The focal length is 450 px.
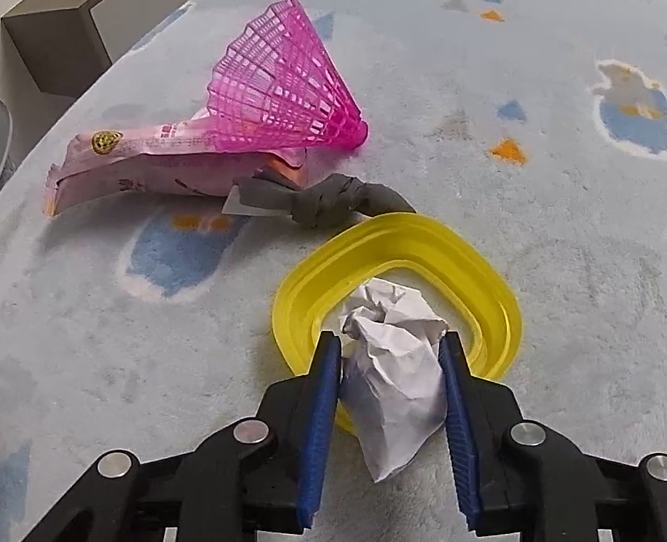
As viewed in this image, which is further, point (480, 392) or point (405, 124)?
point (405, 124)

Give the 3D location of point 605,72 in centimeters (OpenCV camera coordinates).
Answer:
(16.4, -12.1, 21.7)

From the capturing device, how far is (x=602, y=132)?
7.57 inches

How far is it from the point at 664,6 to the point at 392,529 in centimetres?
44.0

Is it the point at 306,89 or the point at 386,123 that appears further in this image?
the point at 386,123

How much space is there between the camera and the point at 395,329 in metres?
0.117

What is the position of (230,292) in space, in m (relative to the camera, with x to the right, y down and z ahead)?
(-0.040, 0.009, 0.171)

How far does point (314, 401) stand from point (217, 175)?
0.394 feet

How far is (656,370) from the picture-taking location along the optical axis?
13.2 centimetres

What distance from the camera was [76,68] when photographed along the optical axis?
2.047 ft

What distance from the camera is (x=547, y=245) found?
0.165 m

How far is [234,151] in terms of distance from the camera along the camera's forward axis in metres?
0.174

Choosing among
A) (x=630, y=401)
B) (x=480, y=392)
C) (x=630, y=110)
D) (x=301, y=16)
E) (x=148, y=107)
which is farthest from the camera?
(x=148, y=107)

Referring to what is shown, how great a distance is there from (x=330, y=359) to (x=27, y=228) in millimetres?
200

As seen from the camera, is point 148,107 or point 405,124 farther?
point 148,107

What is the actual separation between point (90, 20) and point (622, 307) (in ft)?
2.388

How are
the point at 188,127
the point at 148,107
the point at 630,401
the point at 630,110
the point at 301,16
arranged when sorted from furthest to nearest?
1. the point at 148,107
2. the point at 630,110
3. the point at 188,127
4. the point at 301,16
5. the point at 630,401

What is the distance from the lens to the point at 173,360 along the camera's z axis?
16.0cm

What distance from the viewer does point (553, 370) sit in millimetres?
140

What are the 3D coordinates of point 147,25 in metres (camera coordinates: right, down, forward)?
(-0.331, -0.407, 0.635)

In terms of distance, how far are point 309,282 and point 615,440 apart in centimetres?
12.0

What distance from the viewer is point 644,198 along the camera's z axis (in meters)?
0.170
